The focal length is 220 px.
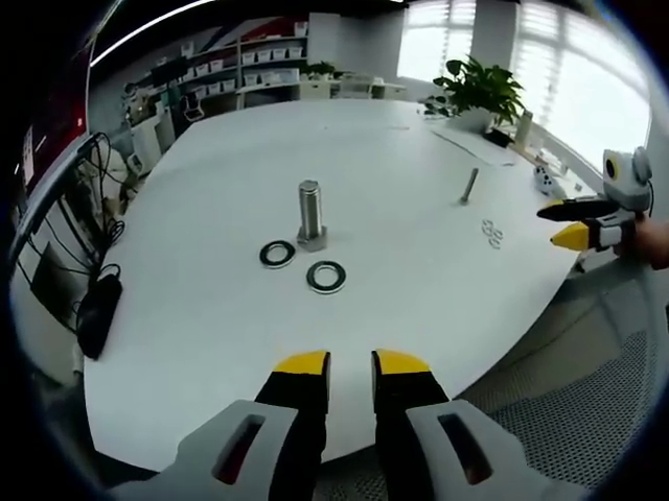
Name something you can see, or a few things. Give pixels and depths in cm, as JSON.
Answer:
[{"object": "white table", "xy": [209, 344], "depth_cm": 15.2}, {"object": "potted plant", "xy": [479, 99], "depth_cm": 62.6}, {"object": "thick threaded stud", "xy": [310, 214], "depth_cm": 20.1}]

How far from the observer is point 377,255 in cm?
23.0

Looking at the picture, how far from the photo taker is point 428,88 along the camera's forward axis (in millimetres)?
2824

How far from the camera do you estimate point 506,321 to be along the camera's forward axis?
0.18 meters

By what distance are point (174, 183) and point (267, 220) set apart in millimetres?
292

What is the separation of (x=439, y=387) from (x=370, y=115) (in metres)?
0.82

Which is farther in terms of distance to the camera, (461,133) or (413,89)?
(413,89)

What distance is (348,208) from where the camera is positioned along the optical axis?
0.923 ft

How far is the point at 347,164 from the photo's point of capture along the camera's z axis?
37.1 centimetres

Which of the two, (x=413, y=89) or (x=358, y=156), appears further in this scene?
(x=413, y=89)

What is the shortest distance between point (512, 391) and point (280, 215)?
319 mm

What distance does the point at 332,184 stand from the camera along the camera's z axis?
0.32 metres

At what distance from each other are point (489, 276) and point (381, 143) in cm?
38.2

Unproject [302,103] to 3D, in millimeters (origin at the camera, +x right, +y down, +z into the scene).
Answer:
(-204, -689, 826)

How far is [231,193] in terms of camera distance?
0.30 metres

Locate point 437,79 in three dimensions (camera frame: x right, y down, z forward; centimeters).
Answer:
(39.9, -77.5, 69.0)

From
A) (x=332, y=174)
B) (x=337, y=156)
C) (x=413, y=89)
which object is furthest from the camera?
(x=413, y=89)

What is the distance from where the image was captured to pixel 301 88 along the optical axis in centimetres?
254.7
